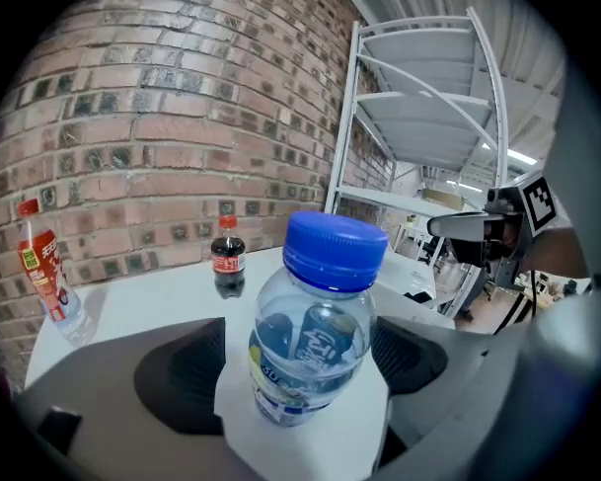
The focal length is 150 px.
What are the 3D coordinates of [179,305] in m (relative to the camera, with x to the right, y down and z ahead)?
(-0.232, 0.124, 0.225)

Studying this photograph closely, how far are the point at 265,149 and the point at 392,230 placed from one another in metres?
2.370

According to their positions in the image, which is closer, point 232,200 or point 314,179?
point 232,200

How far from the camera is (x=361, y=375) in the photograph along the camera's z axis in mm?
178

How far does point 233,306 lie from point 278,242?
328mm

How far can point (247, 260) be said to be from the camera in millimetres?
436

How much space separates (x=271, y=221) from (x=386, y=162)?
121.9 cm

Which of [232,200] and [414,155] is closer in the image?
[232,200]

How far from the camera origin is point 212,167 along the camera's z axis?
1.042ft

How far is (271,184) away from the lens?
45.6 centimetres

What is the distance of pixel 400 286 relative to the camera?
67.1cm

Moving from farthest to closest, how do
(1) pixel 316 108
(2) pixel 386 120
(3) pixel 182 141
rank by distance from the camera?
(2) pixel 386 120 > (1) pixel 316 108 > (3) pixel 182 141

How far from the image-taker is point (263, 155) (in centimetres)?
40.1

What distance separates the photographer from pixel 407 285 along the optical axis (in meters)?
0.692

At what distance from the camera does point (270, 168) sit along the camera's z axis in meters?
0.432

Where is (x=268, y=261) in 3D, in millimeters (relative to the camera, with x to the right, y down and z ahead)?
(-99, 65, 457)

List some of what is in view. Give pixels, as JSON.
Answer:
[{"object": "blue cap", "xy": [334, 253]}]

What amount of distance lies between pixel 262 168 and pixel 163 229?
1.032 feet
